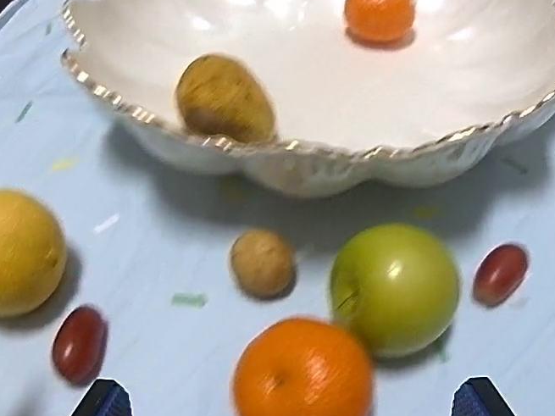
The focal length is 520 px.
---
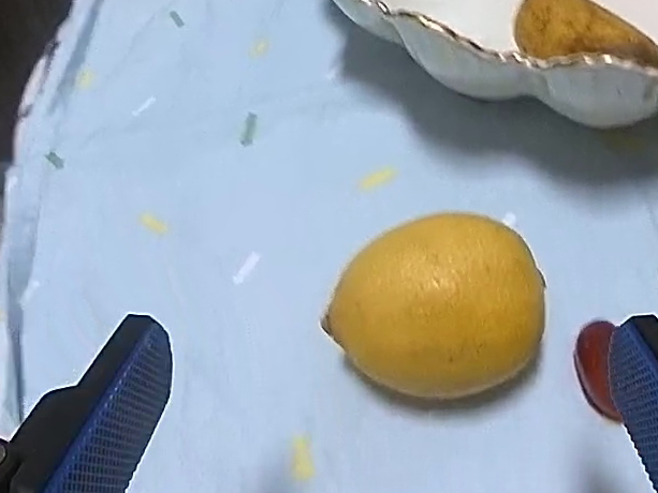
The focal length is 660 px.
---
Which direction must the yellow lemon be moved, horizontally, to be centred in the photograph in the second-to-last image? right
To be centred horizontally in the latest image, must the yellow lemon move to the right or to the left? left
